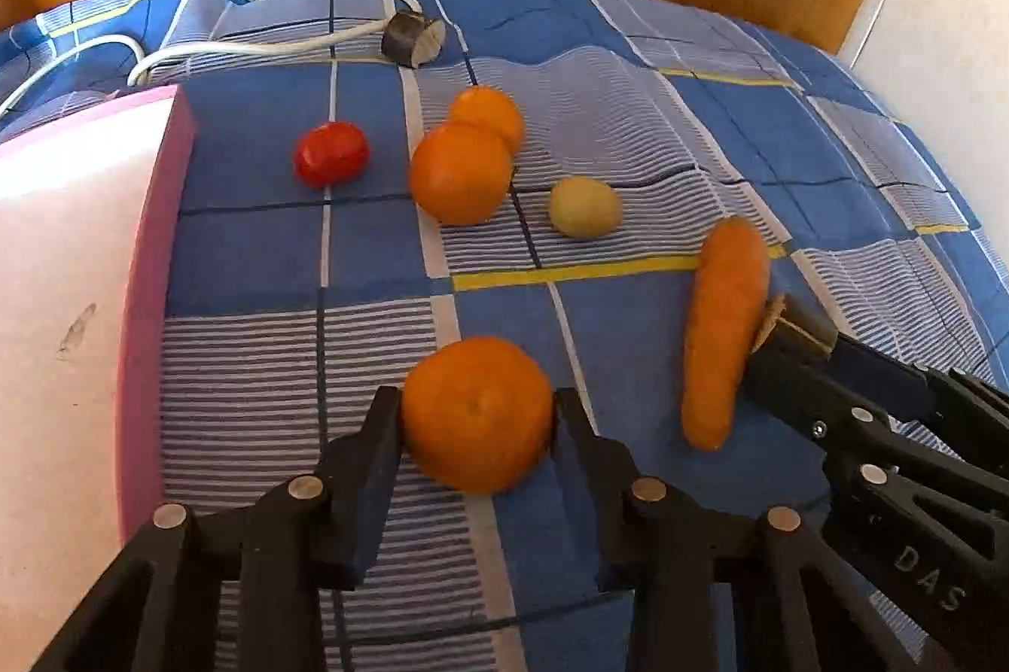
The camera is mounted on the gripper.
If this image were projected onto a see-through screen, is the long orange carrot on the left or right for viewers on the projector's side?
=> right
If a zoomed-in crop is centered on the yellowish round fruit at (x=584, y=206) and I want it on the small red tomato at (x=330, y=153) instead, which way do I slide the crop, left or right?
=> left
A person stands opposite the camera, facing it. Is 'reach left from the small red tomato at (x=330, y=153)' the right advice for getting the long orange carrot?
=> yes
